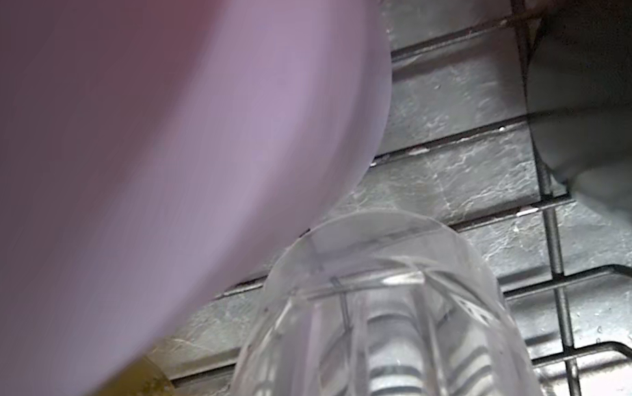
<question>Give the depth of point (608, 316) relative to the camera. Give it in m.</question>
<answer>0.163</answer>
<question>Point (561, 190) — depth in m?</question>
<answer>0.157</answer>
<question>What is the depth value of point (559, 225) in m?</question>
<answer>0.160</answer>
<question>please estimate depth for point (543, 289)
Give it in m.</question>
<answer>0.163</answer>
